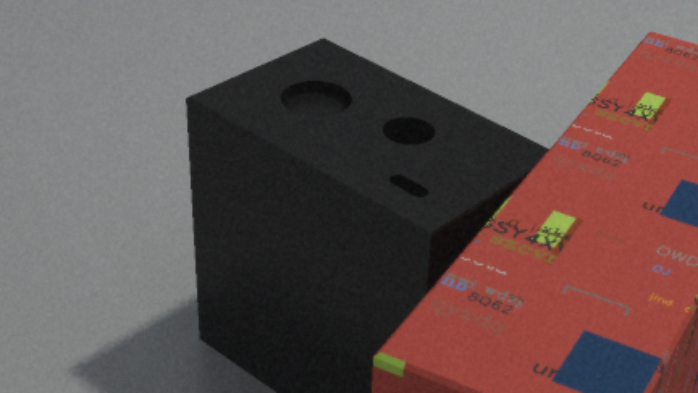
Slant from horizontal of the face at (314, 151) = 0°
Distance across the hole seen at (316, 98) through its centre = 1.7cm
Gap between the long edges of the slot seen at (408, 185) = 0.4cm
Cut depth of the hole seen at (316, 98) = 0.3cm
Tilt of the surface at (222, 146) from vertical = 0°
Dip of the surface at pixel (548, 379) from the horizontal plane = 0°
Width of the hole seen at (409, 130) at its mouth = 1.2cm
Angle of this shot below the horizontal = 34°
